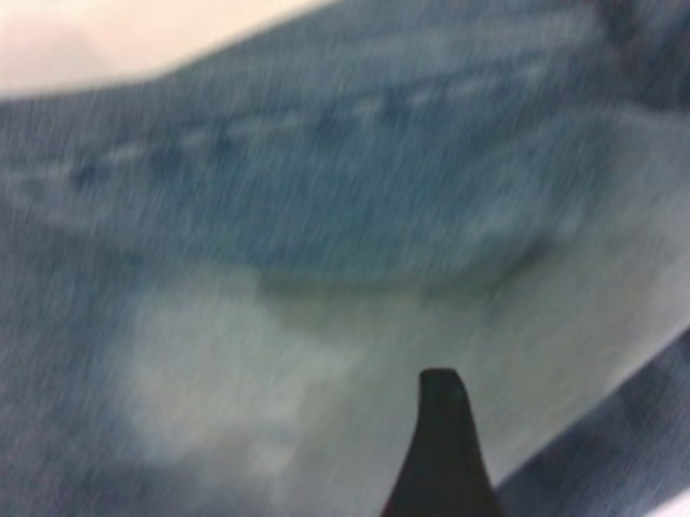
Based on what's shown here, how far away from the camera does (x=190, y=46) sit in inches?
8.06

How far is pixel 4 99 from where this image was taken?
0.199 m

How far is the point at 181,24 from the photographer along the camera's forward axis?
0.206m

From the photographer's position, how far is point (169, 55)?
8.03 inches

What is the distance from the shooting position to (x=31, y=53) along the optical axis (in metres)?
0.202
